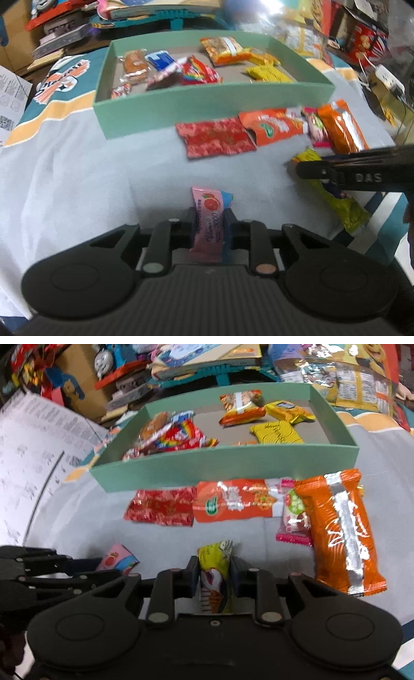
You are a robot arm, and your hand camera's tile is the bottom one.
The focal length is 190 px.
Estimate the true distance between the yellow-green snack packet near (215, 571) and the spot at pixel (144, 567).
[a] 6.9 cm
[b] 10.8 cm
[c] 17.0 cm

b

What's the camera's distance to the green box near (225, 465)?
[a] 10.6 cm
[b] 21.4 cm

b

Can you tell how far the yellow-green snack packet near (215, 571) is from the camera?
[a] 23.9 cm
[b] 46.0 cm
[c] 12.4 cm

c

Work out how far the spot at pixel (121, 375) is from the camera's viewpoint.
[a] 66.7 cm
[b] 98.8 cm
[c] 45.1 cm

c

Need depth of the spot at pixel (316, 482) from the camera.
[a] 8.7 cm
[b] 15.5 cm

b

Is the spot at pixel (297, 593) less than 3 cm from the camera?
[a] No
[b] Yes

a

